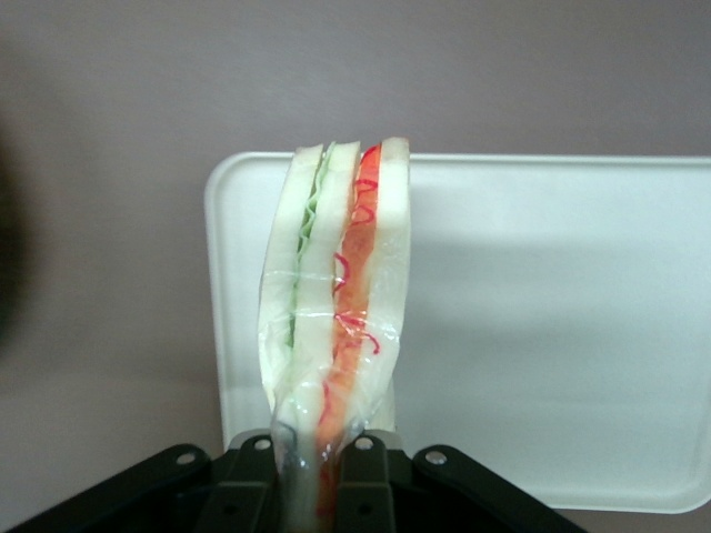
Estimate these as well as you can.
How far is the surface at column 56, row 94 from where the picture was taken in centimeters?
29.0
Checking: how far is the cream-white tray at column 556, row 322 from my camera right now in centimeters?
30.9
Judge whether the surface at column 509, row 267 lies more than 70 cm away from the camera.
No.
Identify the one closer to the camera: the surface at column 521, row 509 or the sandwich at column 339, row 301.
surface at column 521, row 509
